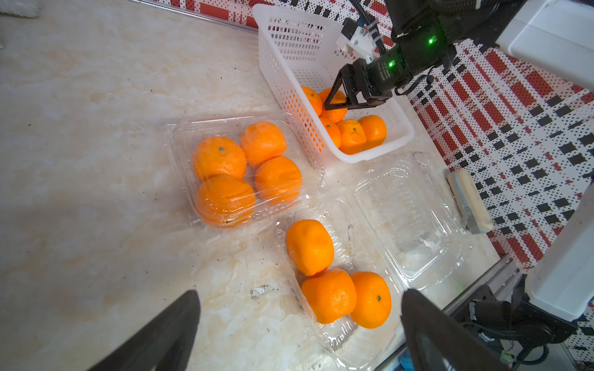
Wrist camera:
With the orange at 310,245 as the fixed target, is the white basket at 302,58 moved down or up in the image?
down
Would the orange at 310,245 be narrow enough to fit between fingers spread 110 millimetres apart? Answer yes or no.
yes
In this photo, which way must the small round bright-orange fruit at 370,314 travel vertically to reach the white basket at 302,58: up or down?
up
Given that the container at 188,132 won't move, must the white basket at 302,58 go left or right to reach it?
left
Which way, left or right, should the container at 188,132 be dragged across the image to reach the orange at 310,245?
right
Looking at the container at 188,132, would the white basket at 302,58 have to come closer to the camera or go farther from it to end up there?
closer
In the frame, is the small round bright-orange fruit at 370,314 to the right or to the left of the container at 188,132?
right
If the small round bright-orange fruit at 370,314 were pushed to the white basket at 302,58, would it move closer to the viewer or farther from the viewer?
farther
